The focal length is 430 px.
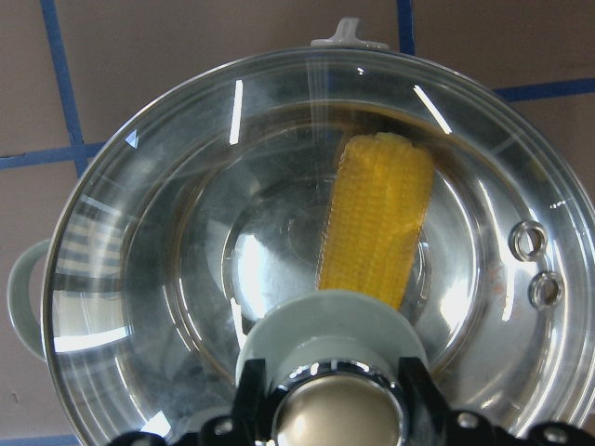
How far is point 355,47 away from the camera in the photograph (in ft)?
0.559

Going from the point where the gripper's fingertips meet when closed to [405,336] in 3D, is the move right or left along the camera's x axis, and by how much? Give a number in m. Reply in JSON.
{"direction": "right", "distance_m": 0.026}

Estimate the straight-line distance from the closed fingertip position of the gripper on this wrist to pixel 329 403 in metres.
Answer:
0.031

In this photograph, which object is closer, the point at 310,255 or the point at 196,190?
the point at 196,190

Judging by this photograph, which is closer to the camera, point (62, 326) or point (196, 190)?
point (62, 326)

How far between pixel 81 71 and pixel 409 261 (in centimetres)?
25.5

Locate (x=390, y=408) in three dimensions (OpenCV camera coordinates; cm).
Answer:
(2.7, 5.7, 13.0)

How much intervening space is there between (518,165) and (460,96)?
0.040 metres

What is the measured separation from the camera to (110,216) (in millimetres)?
189

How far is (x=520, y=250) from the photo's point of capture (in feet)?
0.698

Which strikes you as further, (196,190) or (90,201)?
(196,190)

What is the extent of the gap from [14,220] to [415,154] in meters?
0.298

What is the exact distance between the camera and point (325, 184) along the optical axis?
27.5 cm

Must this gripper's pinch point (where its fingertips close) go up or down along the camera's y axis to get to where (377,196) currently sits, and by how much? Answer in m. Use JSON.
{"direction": "up", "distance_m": 0.072}

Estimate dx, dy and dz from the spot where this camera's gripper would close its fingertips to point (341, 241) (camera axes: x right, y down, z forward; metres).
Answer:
(0.009, -0.049, 0.064)

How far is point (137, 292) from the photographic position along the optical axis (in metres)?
0.219

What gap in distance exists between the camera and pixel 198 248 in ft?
0.855

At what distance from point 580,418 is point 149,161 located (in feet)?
0.719

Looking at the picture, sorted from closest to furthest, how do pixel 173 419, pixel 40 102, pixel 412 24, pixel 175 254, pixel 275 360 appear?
pixel 275 360
pixel 173 419
pixel 175 254
pixel 412 24
pixel 40 102

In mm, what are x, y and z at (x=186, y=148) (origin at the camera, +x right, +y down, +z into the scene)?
(-51, -32, 188)

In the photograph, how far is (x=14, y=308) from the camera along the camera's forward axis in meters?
0.203

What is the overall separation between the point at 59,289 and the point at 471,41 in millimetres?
279

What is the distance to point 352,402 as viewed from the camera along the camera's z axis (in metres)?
0.129

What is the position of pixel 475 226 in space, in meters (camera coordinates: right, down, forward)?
(0.096, 0.003, 0.240)

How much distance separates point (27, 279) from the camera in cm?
20.4

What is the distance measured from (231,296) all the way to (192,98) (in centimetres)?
14.8

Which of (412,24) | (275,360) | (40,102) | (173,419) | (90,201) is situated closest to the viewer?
(275,360)
